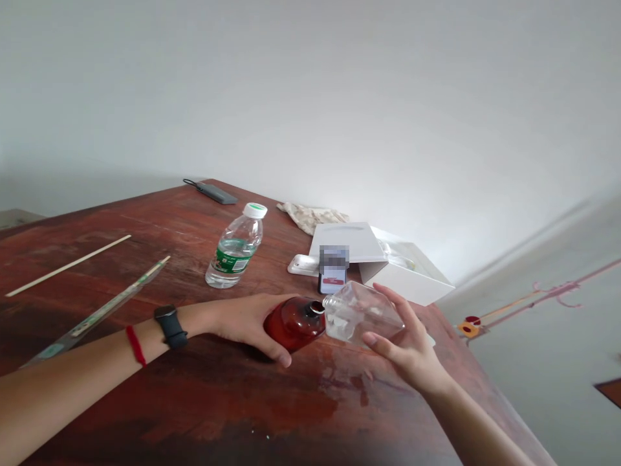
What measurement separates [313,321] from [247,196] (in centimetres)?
71.7

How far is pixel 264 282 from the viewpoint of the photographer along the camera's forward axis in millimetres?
439

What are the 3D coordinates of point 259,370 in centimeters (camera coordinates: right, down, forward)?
(-7.1, 25.2, 28.0)

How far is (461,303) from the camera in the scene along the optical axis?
123.8cm

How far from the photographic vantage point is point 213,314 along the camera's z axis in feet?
0.82

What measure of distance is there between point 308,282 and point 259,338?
25.4 cm

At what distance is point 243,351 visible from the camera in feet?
0.95

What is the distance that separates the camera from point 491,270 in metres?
1.11

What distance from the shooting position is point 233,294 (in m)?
0.38

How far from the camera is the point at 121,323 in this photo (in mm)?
257

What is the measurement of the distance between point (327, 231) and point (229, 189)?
0.47 meters

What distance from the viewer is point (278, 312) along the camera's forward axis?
26.5cm

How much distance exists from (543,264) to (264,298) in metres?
1.43

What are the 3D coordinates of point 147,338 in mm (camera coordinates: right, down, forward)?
(-166, 143, 207)

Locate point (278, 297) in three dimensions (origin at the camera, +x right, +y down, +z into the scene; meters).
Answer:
(-0.048, 0.128, 0.303)

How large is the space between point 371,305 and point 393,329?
4.1cm

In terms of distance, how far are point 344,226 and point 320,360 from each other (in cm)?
52.0

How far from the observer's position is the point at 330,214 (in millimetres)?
943
